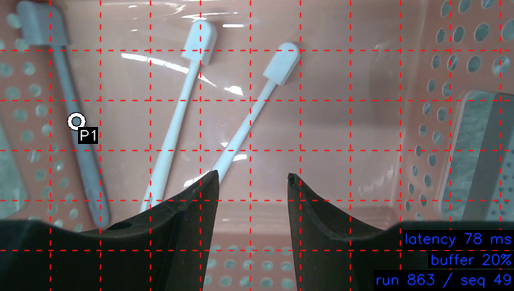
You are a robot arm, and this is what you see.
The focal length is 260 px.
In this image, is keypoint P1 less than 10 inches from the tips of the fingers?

Yes.

